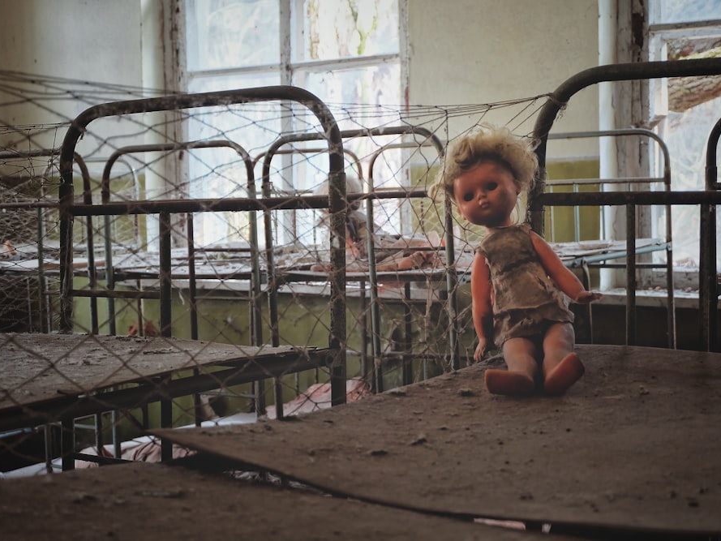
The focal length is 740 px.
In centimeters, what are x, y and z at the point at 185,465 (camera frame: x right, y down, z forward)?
(-25, 28, 106)

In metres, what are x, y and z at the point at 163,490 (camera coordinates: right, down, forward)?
(-0.25, 0.28, 0.95)

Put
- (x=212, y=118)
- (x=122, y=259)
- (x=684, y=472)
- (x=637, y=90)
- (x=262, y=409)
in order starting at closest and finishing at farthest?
1. (x=684, y=472)
2. (x=262, y=409)
3. (x=637, y=90)
4. (x=122, y=259)
5. (x=212, y=118)

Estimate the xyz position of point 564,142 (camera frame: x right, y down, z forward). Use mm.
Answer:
(1213, -760, 4392)

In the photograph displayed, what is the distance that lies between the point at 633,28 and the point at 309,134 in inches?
80.5

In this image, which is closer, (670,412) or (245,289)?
(670,412)

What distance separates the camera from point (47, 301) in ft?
13.6

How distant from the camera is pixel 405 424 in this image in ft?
3.98

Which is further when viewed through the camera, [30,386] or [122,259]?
[122,259]

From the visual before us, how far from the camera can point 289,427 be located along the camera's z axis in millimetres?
1203

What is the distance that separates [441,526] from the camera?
0.82 m

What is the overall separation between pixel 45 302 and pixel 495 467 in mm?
3935

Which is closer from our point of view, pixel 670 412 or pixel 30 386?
pixel 670 412

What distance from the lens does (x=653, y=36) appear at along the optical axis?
410 centimetres

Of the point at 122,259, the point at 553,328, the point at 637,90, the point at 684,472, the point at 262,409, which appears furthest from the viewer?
the point at 122,259

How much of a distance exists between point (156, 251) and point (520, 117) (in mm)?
2781

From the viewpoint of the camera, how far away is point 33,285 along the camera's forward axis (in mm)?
5074

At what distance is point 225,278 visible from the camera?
3719mm

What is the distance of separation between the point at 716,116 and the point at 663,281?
92 cm

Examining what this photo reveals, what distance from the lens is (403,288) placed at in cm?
394

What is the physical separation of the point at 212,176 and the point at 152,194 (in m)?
0.53

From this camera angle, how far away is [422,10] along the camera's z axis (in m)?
4.82

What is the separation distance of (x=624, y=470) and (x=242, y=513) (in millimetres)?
491
